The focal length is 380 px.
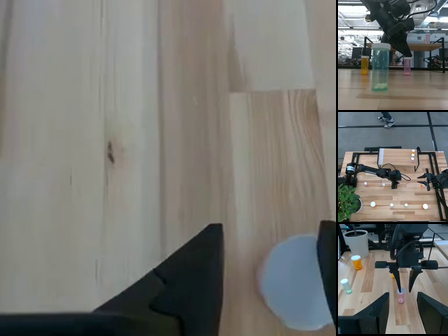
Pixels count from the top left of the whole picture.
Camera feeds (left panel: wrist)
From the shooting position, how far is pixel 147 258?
17.1 centimetres

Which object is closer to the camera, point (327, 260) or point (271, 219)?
point (327, 260)

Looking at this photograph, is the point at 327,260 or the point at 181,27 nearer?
the point at 327,260

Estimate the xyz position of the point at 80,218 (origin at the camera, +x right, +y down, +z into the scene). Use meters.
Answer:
(-0.039, 0.023, 0.181)

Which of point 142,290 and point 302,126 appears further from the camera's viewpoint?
point 302,126

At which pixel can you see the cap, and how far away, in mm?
(294,299), 99 mm

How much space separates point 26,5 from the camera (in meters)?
0.22

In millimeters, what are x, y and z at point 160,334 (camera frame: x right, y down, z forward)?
(-1, 22, 51)

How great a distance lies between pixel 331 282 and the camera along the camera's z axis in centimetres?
8.9

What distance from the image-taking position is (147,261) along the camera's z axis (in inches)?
6.72

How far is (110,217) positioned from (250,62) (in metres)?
0.10

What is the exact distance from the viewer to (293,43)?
188mm

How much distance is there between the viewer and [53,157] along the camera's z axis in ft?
0.63

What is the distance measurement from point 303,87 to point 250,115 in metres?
0.03

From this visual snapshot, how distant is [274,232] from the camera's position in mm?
165

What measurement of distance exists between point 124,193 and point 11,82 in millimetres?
83

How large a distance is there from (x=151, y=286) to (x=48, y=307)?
0.393 ft

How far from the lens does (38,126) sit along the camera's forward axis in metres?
0.20
